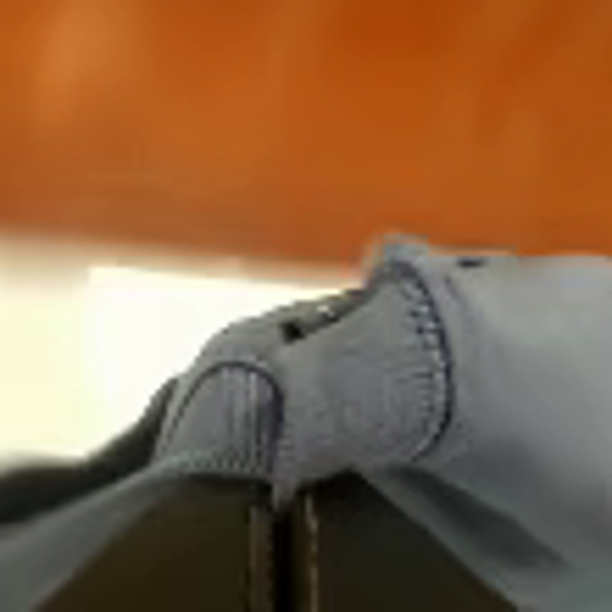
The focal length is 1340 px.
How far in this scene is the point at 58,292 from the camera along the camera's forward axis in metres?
0.77

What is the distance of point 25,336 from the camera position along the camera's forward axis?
747mm

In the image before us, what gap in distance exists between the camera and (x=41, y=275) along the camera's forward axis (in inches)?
30.61

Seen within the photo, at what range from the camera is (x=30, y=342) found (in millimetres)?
746

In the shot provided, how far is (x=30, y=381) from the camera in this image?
731mm

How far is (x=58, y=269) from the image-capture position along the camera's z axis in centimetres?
78.8

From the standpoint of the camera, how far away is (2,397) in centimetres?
71.9

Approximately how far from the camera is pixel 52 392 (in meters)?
0.73
